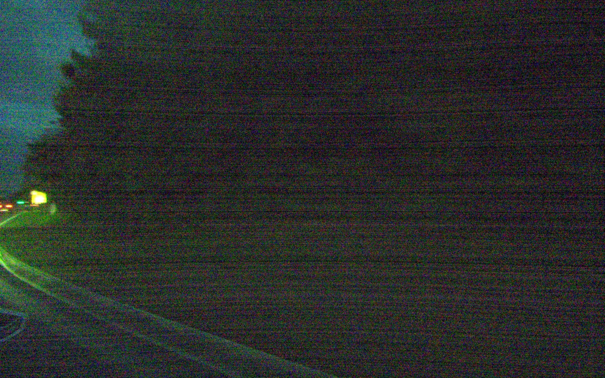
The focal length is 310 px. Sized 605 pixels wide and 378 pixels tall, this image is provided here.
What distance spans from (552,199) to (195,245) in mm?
8877

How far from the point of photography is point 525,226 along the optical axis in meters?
5.69

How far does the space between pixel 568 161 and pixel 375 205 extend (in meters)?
3.56

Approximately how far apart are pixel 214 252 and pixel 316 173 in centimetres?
354

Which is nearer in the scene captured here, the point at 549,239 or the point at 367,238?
the point at 549,239

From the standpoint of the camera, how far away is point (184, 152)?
1022 cm

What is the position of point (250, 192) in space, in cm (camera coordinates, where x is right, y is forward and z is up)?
(-154, 916, 5)

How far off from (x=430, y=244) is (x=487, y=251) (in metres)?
0.96

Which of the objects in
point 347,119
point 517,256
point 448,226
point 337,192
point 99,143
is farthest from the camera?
point 99,143

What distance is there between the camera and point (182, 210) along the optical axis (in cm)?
1160

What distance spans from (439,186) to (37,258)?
966 cm

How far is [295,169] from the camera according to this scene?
8.46 m

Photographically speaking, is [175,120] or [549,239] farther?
[175,120]

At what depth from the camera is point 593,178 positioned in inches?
191

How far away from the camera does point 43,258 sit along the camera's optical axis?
7.60 m

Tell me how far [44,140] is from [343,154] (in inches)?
1624

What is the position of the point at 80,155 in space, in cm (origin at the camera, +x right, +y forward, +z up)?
(-1247, 1732, 209)

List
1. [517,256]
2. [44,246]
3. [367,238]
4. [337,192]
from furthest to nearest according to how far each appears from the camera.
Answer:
[44,246], [337,192], [367,238], [517,256]

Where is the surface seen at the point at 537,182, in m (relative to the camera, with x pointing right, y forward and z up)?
(4.73, 6.23, 0.24)

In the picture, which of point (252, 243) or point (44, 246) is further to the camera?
point (44, 246)

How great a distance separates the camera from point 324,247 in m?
6.90

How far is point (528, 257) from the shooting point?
5022mm

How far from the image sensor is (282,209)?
8860 mm
